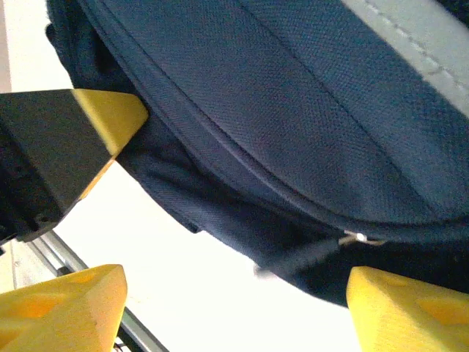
What's the fingertip-to-target distance if the target is the student bag at (293, 110)?
5.6 centimeters

